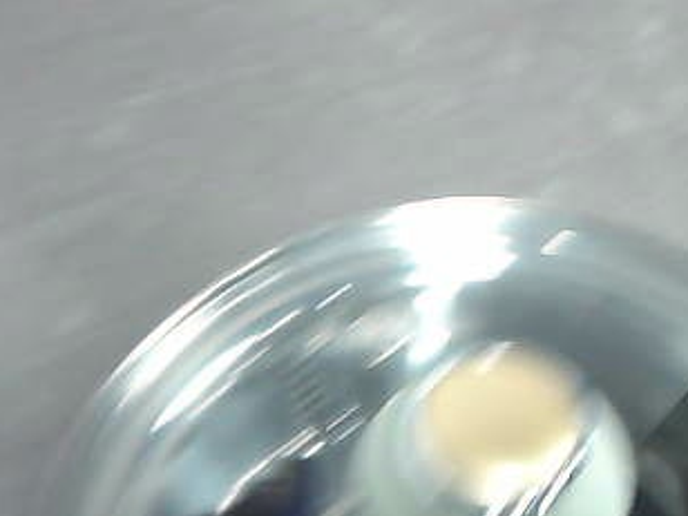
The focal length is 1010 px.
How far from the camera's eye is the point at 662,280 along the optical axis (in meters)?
0.328

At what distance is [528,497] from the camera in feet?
0.743

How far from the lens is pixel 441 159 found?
0.562 meters

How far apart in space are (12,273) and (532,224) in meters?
0.290

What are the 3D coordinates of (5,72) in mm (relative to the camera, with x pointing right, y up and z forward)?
(-190, 106, 624)

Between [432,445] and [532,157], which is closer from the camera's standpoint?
[432,445]

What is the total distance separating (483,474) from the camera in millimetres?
229

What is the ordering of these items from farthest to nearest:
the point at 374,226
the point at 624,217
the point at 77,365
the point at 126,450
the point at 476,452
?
the point at 624,217 → the point at 77,365 → the point at 374,226 → the point at 126,450 → the point at 476,452

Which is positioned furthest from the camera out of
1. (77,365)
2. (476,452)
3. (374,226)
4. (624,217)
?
(624,217)

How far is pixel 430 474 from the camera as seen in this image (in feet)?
0.768

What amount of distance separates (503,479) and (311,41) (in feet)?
1.458

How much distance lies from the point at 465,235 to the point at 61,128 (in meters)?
0.321

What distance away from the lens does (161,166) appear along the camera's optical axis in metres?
0.568

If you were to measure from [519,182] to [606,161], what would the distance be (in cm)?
5.3

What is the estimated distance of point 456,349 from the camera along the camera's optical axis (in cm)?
34.8

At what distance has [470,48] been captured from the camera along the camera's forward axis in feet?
2.038

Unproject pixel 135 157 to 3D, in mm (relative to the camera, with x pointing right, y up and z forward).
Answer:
(-111, 54, 574)

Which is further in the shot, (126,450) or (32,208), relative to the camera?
(32,208)

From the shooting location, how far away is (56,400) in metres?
0.478

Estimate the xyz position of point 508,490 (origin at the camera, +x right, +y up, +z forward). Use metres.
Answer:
(0.037, -0.053, 0.226)

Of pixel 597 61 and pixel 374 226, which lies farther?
pixel 597 61

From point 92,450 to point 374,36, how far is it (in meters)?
0.387

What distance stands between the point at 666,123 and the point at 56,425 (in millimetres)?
361
